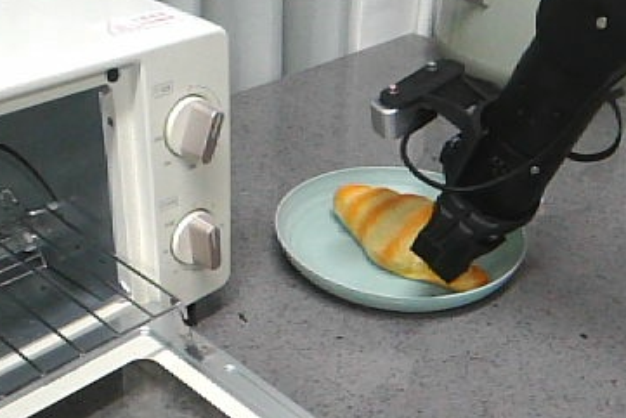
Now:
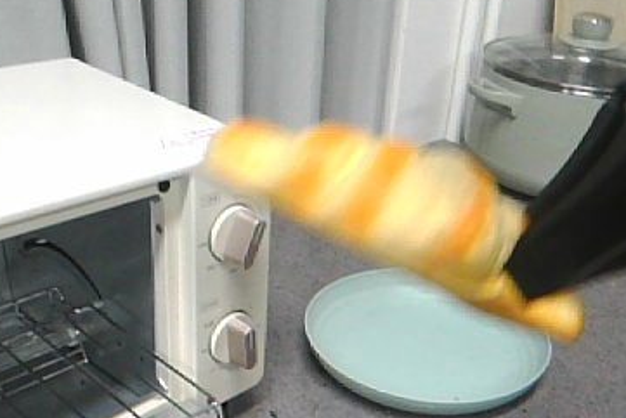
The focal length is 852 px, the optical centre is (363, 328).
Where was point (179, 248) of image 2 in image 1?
[133, 143]
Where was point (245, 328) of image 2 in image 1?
[207, 227]
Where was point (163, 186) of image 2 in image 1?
[112, 75]
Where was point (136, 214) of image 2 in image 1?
[85, 107]
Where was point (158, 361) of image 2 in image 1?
[119, 263]
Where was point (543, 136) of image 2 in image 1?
[515, 25]
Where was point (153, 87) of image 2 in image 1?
out of view
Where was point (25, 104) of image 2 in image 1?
out of view
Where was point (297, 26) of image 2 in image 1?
out of view
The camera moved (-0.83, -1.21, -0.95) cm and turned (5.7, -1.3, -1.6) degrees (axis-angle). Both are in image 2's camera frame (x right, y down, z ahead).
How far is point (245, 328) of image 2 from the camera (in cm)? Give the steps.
Match in image 1: (207, 227)
Lens distortion: small
Corrected for the turn = (207, 227) rotated by (-5.7, 1.3, 1.6) degrees = (230, 308)
Parallax in y = 308 - 328 = -20 px
Pixels from centre = 308 - 328 = -20 px
Depth = (focal length · move down - pixels from centre · move ahead) / parallax = (852 · (-1.21) - (-20) · (-0.95)) / (-20) = (-1030.92 - 19) / (-20) = -1049.92 / (-20) = 52.5 cm
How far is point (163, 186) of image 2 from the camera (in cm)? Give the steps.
Match in image 1: (112, 75)
Lens distortion: small
Corrected for the turn = (112, 75) rotated by (-5.7, 1.3, 1.6) degrees = (144, 160)
Parallax in y = 160 - 186 = -26 px
Pixels from centre = 160 - 328 = -168 px
Depth = (focal length · move down - pixels from centre · move ahead) / parallax = (852 · (-1.21) - (-168) · (-0.95)) / (-26) = (-1030.92 - 159.6) / (-26) = -1190.52 / (-26) = 45.8 cm
